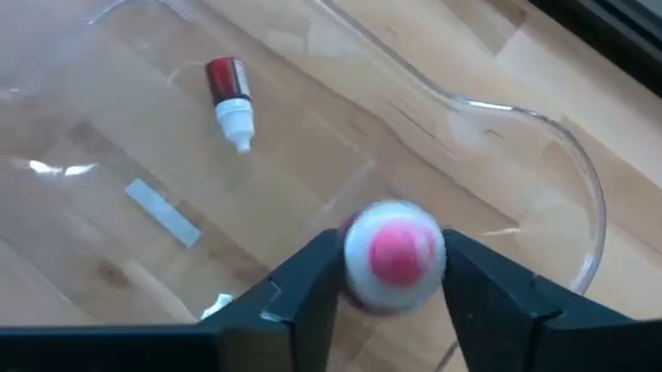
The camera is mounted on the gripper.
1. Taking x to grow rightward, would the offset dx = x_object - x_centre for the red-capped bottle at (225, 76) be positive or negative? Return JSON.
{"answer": "negative"}
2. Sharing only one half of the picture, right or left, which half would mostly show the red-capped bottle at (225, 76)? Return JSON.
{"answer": "left"}
